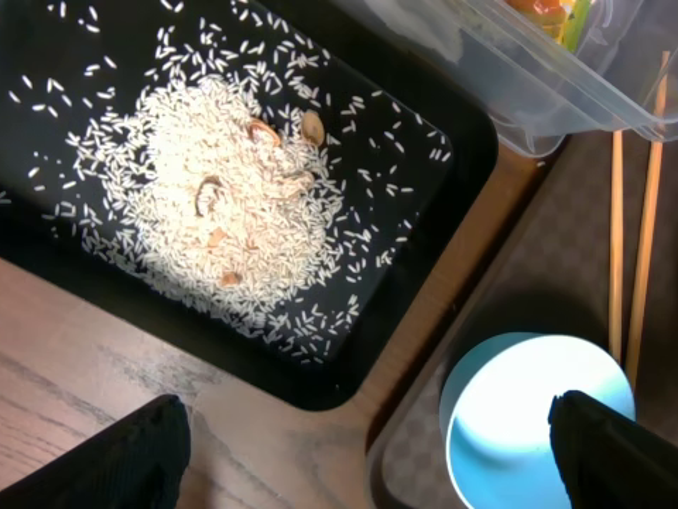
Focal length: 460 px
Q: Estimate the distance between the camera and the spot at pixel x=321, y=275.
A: 27.5 centimetres
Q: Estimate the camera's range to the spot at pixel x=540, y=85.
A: 20.5 centimetres
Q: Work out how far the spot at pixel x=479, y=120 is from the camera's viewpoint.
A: 24.5 centimetres
